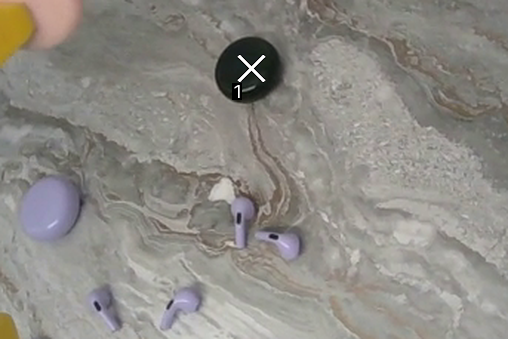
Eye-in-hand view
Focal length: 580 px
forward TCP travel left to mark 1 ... 12.1 in
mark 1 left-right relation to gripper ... Left
